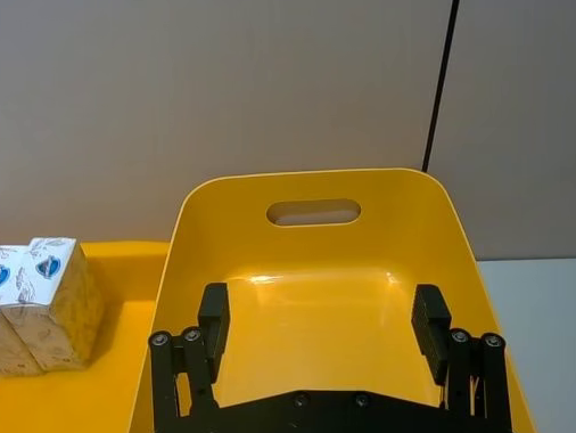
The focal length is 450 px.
Operator: Ranking the deep yellow bin near (405, 210) and the spot at pixel (484, 43) by distance from the camera, which comes out farther?
Robot: The deep yellow bin near (405, 210).
Operator: Checking: how far is the shallower yellow tray near (42, 432) from my camera right now?
Robot: Approx. 0.345 m.
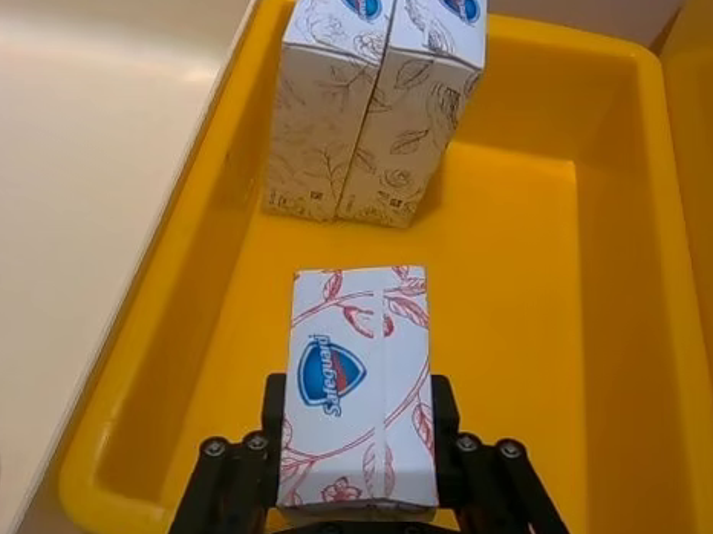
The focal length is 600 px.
Operator: Ranking the spot at pixel (634, 401) and the spot at pixel (293, 263) by distance from the camera, which comes out farther?
Robot: The spot at pixel (293, 263).
Operator: Checking: how far is the small yellow bin near (546, 371) from my camera right now?
Robot: Approx. 0.261 m.
